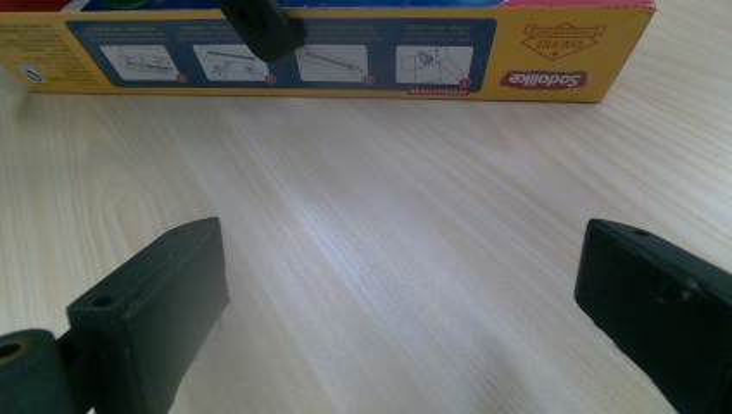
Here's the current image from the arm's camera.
Is pixel 667,140 less than 30 cm away from where the picture was taken? Reply YES or NO. YES
I need to know which of pixel 111,394 and pixel 542,178 is farther from the camera. Tell me briefly. Between pixel 111,394 and pixel 542,178, the one lying at greater depth is pixel 542,178.
depth from camera for pixel 549,52
Tell me briefly. The z-distance from the camera to pixel 549,52 is 17.7 cm.
